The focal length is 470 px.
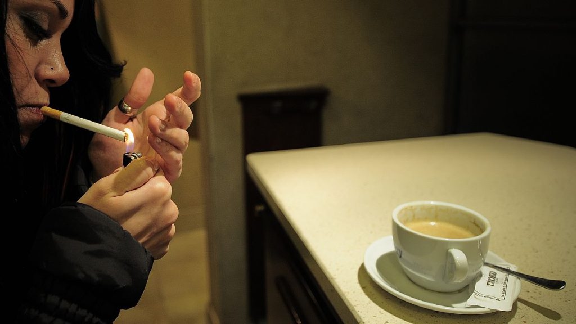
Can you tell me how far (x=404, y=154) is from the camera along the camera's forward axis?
115 centimetres

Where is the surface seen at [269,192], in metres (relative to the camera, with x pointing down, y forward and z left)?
(0.06, 0.94, 0.04)

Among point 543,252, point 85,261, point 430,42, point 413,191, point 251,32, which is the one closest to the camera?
point 85,261

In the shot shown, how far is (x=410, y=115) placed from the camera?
2.01 m

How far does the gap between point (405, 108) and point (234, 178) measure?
787 millimetres

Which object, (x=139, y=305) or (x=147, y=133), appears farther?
(x=139, y=305)

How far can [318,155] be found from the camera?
3.76 feet

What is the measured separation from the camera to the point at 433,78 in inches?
79.3

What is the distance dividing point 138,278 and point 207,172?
117 centimetres

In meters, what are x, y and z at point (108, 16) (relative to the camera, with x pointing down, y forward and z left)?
(-0.21, 0.67, 0.25)

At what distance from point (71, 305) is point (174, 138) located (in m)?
0.24

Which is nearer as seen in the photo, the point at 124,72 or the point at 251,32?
the point at 124,72

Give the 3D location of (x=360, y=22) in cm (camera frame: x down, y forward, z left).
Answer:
(-53, 177, -27)

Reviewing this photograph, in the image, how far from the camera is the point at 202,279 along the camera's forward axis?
82.1 inches

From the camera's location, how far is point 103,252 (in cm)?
56

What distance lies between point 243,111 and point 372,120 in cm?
56

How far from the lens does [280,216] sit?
871 millimetres

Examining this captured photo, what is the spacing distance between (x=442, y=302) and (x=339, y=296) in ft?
0.41

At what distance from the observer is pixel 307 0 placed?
165cm

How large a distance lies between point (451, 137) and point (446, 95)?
0.82m

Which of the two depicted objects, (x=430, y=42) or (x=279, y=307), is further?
(x=430, y=42)

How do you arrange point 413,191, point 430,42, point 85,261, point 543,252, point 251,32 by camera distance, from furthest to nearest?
point 430,42
point 251,32
point 413,191
point 543,252
point 85,261

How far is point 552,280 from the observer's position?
1.89ft
